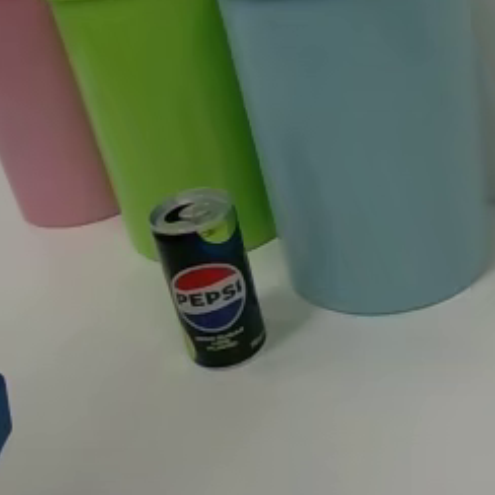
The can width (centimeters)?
4.7
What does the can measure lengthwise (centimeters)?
11.2
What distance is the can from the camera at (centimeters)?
46.7
